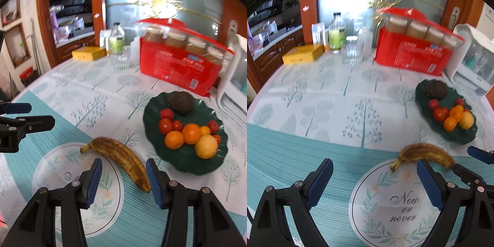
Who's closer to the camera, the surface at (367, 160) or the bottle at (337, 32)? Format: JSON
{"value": "surface at (367, 160)"}
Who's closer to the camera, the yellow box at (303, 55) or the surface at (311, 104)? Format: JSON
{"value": "surface at (311, 104)"}
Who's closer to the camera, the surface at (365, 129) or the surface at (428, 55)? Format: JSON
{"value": "surface at (365, 129)"}
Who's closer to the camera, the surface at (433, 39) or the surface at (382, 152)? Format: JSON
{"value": "surface at (382, 152)"}
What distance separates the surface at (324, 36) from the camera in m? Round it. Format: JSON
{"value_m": 0.38}
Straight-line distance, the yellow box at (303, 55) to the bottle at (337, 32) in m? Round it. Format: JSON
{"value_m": 0.17}
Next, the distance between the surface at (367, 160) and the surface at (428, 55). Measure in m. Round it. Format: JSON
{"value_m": 0.39}
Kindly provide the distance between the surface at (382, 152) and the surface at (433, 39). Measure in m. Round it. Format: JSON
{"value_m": 0.39}
